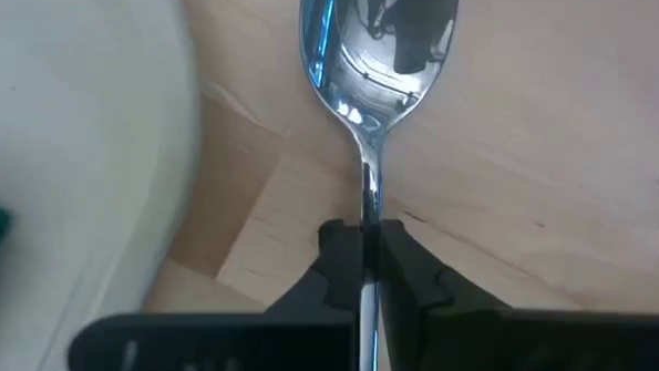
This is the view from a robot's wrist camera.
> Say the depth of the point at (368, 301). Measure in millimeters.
103 millimeters.
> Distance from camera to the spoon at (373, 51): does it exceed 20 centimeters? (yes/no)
No.
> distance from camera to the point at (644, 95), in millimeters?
105 millimeters.
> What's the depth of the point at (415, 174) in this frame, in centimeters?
10.5 centimeters.
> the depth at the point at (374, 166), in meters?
0.101 meters.
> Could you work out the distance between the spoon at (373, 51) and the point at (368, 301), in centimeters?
7.0 centimeters.
